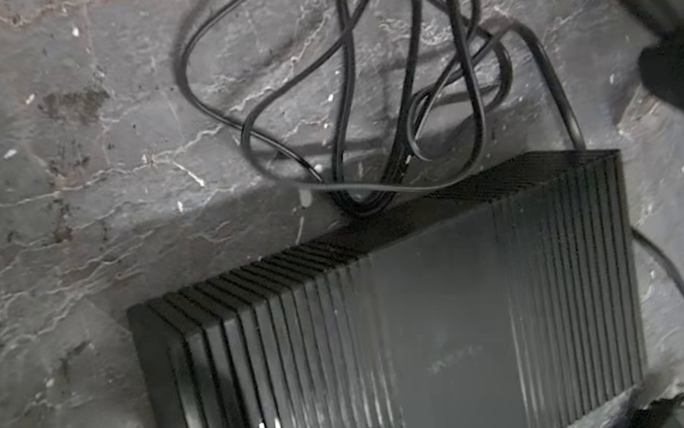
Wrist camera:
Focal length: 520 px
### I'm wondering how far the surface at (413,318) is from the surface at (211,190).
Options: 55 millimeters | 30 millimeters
55 millimeters

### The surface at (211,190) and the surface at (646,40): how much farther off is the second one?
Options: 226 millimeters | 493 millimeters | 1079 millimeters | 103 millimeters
103 millimeters

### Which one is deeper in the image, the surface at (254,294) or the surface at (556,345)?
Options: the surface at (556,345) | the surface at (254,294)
the surface at (556,345)

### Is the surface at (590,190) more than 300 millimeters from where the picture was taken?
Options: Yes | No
No

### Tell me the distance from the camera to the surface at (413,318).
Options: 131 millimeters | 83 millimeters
131 millimeters

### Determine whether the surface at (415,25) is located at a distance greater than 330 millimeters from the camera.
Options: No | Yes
No

